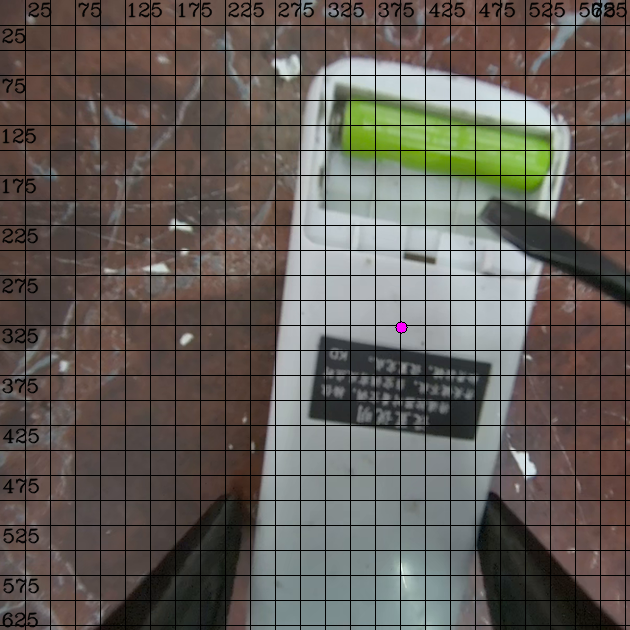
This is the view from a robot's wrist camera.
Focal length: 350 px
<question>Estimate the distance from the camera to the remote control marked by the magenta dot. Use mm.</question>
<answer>73</answer>
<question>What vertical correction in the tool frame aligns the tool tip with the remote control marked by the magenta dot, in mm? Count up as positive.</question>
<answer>53</answer>
